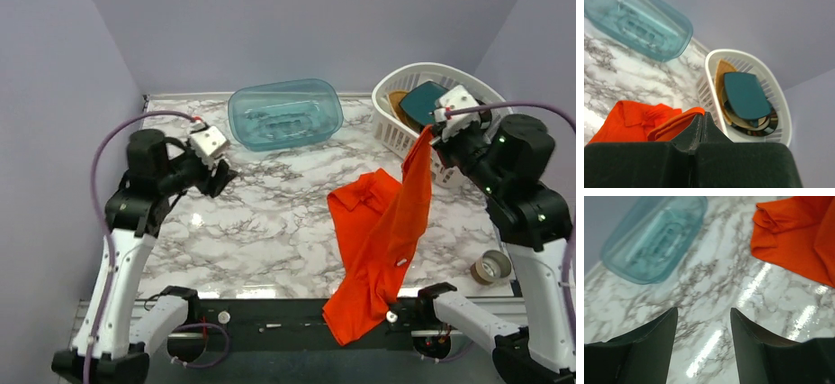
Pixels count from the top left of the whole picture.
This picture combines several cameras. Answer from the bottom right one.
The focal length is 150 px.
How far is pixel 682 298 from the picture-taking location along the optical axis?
472mm

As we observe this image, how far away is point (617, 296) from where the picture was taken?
0.51 metres

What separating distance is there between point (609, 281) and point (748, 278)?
0.47 m

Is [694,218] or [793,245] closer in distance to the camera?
[793,245]

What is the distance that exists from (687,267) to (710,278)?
86 mm

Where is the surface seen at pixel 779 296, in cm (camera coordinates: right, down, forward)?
(19.5, 1.4, 42.9)

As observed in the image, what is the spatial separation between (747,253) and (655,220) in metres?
0.37

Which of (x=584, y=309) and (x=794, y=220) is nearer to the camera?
(x=794, y=220)

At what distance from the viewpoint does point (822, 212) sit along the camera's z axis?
0.46 metres

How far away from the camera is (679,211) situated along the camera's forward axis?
583 millimetres

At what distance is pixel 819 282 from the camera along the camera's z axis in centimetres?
42.1

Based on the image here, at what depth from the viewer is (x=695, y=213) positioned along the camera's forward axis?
572mm

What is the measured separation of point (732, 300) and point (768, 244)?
0.21 metres

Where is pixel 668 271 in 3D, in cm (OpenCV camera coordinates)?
(-13.1, -6.2, 47.5)

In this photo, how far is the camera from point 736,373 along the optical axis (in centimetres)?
38.6

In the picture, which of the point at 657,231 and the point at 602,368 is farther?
the point at 657,231

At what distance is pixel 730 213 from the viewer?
54.8 centimetres
